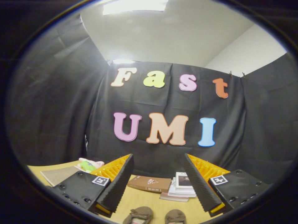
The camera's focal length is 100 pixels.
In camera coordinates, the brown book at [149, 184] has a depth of 48.3 cm.
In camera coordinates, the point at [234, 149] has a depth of 62.8 cm.
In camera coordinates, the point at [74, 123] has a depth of 79.4 cm.
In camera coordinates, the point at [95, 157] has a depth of 94.2 cm.
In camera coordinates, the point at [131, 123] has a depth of 98.6 cm.
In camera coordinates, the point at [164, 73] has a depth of 107.8 cm.
